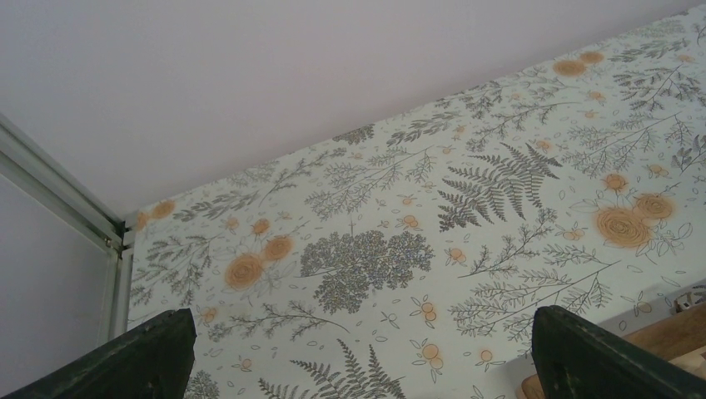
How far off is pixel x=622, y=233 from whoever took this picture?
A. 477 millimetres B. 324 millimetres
B
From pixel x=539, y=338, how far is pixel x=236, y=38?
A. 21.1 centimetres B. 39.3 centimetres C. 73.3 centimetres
B
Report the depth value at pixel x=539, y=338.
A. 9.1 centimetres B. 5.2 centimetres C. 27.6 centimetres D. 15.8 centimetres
A
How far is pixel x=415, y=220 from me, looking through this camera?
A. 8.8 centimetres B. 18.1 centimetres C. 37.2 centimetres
C
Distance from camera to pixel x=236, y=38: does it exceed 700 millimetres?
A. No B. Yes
A
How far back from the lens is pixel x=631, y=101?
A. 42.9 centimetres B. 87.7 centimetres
A
